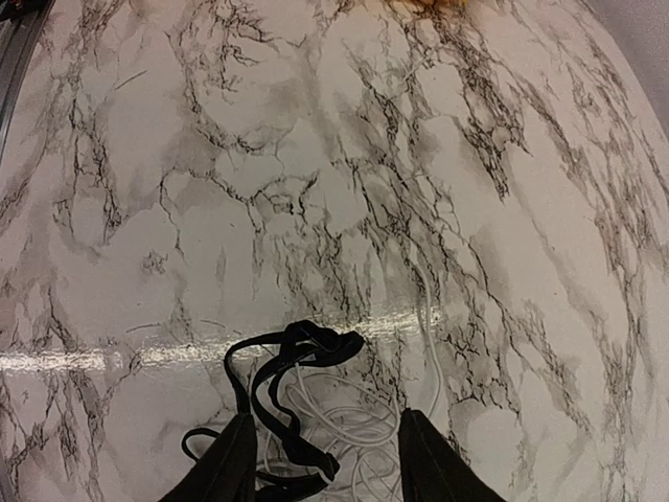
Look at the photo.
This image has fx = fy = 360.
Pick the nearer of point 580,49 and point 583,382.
Point 583,382
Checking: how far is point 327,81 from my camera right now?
24.4 cm
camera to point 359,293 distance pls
20.9 cm
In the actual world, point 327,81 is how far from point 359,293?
15.3 cm
